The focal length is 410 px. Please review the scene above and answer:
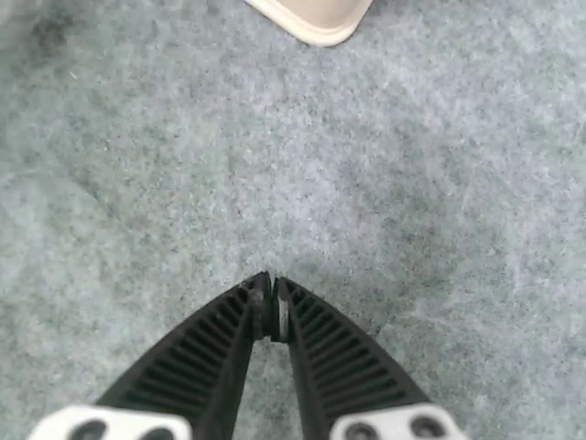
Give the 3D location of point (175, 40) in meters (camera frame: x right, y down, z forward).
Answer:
(-0.048, -0.068, 0.158)

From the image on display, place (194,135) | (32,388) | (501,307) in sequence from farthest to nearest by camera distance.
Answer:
(501,307), (194,135), (32,388)

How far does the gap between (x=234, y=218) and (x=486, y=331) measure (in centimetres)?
11.5

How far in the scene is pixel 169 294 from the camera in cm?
14.3

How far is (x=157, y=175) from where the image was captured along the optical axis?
14.9cm

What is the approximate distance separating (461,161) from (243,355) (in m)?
0.133

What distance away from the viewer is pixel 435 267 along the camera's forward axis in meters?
0.174

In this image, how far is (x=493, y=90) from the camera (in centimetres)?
19.6

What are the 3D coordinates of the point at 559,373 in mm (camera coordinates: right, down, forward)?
(113, 67, 181)

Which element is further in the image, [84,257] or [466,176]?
[466,176]

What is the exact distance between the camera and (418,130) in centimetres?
18.3

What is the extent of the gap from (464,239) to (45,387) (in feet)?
0.541

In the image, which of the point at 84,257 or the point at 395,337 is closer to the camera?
the point at 84,257

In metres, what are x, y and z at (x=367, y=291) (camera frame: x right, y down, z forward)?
(0.026, 0.028, 0.164)

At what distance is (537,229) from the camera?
190mm

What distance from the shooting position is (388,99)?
7.12 inches

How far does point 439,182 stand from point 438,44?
66 mm

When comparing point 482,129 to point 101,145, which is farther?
point 482,129

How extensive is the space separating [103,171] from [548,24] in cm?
22.4

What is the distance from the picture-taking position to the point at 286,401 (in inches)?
5.83

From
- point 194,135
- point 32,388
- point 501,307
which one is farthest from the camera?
point 501,307

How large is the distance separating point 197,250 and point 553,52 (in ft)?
0.659

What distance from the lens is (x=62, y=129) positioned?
0.142m
